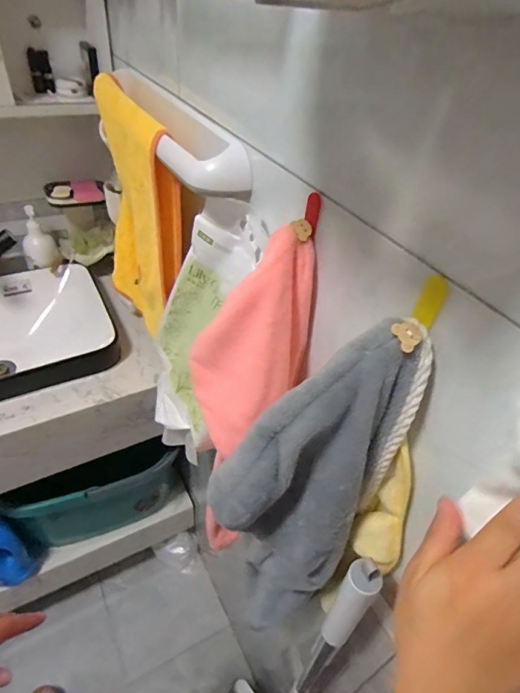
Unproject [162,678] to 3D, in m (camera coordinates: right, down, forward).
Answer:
(-0.232, 0.795, 1.022)

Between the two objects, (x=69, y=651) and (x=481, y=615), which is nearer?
(x=481, y=615)

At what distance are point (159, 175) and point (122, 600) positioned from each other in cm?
107.2

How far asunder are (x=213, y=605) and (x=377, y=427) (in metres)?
1.035

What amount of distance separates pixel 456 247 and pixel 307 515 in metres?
0.242

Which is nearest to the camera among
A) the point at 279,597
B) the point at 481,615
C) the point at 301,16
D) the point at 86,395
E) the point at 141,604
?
the point at 481,615

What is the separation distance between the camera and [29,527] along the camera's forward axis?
2.812 feet

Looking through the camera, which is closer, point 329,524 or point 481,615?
point 481,615

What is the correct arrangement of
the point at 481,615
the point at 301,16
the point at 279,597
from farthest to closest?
the point at 279,597, the point at 301,16, the point at 481,615

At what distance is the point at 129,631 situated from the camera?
42.18 inches

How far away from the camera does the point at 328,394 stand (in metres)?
0.310

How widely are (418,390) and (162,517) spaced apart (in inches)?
36.70

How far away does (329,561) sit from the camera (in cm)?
39.4

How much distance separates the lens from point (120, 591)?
112.1cm

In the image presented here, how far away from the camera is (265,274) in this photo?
1.231 feet

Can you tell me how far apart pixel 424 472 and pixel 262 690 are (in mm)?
978

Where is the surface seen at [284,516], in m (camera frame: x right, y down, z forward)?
(0.021, 0.147, 0.369)

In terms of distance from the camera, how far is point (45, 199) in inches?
34.63

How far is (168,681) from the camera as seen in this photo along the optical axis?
102.1 centimetres

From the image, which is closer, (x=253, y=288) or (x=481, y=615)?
(x=481, y=615)

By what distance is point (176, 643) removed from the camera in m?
1.074

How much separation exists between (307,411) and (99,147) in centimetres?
77.9

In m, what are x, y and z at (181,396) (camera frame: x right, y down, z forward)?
(-0.114, 0.073, 0.618)
